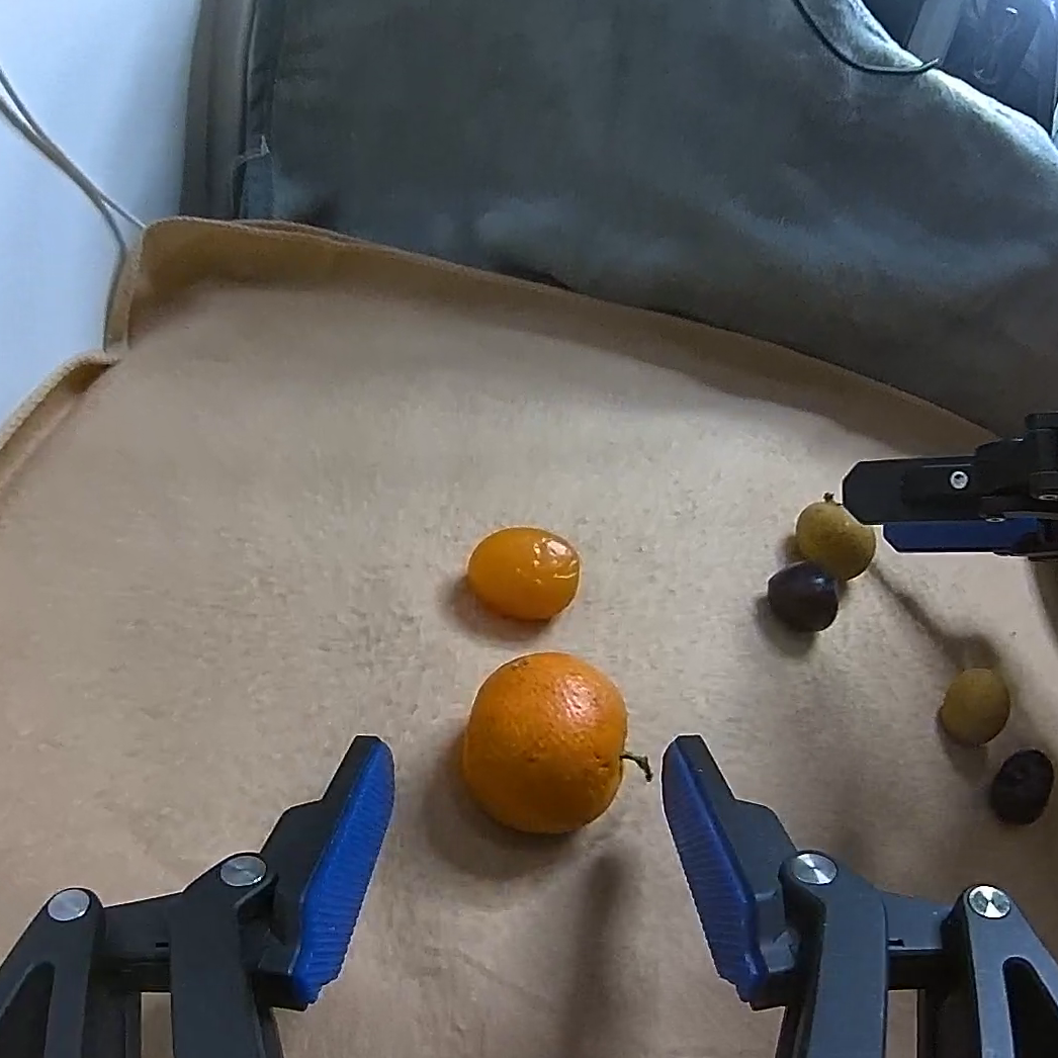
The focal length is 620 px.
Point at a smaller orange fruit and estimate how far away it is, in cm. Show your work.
Location: (524, 572)
Opposite edges: (467, 559), (578, 589)
Size in the image = √((578 − 467)² + (589 − 559)²) = 115 px
Actual size ≈ 2.9 cm
Depth = focal length × actual size ÷ size in the image = 620 × 2.9 ÷ 115 = 15.6 cm
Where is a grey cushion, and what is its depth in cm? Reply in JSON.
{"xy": [643, 120], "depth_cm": 19.6}
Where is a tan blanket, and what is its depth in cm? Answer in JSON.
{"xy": [239, 545], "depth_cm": 15.4}
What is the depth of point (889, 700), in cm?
17.1
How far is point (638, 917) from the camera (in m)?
0.118
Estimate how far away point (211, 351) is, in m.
0.203
